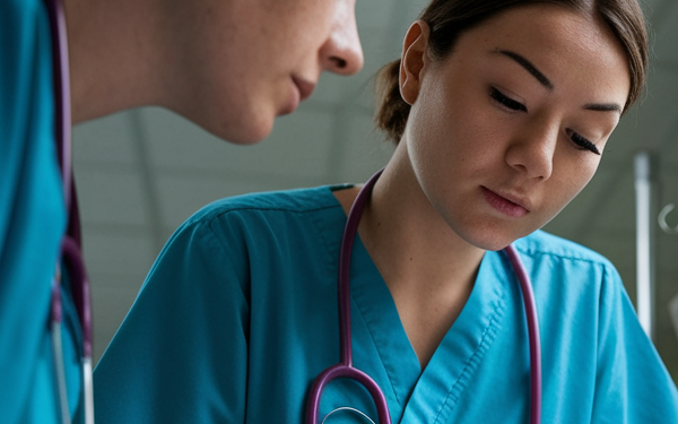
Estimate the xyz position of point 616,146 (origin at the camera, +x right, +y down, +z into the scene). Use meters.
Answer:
(0.98, -0.23, 3.58)

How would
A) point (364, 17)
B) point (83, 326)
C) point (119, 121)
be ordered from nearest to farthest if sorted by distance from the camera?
point (83, 326), point (364, 17), point (119, 121)

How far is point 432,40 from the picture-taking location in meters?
1.28

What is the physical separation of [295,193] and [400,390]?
0.29 meters

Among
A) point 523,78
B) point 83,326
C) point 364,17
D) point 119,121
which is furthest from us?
point 119,121

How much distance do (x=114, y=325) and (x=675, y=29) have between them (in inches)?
146

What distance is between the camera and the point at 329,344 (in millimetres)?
1137

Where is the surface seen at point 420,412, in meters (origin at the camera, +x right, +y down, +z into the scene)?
(0.09, 0.22, 1.12)

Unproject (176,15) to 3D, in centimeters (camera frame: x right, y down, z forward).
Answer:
(-11, -14, 74)

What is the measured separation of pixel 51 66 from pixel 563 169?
0.69 m

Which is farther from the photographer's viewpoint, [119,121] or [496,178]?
[119,121]

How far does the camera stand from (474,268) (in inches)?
49.9

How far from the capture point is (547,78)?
114 cm

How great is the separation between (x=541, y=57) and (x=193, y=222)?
1.43ft

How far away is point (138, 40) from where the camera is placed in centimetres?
74

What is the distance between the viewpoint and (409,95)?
130 centimetres

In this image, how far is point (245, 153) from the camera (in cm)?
386

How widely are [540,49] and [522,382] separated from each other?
0.38 m

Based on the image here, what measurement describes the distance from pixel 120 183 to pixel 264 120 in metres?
3.42

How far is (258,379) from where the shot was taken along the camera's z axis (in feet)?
3.57

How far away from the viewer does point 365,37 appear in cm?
318

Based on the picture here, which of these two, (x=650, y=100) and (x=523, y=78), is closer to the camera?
(x=523, y=78)
